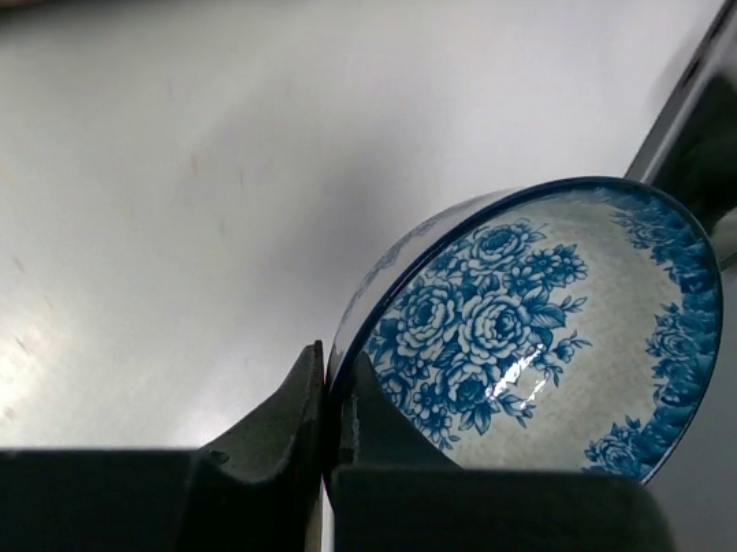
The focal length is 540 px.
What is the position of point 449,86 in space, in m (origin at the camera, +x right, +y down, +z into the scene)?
(0.053, -0.124, 0.355)

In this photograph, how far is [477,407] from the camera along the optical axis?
18.8cm

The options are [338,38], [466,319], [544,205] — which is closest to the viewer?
[544,205]

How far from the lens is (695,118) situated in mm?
427

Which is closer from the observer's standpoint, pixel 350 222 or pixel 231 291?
pixel 231 291

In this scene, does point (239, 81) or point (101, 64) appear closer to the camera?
point (101, 64)

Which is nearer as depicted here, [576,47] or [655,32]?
[576,47]

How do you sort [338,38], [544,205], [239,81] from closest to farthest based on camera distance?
[544,205] < [239,81] < [338,38]

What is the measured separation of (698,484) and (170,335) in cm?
42.6

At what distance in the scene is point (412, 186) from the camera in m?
0.341

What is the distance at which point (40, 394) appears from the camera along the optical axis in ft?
0.852

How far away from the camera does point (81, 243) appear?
0.270 metres

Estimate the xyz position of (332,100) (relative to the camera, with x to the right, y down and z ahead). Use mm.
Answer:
(-21, -105, 324)

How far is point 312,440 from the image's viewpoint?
0.083 metres

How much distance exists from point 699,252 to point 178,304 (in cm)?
23.9

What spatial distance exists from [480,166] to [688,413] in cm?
23.0

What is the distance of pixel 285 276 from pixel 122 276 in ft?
0.283

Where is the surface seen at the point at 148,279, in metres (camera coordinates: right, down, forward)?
(-0.116, 0.002, 0.281)

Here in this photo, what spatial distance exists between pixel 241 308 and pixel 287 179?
0.258 ft

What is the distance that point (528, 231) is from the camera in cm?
16.2

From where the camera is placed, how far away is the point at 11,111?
261 millimetres

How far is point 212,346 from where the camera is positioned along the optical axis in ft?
0.958
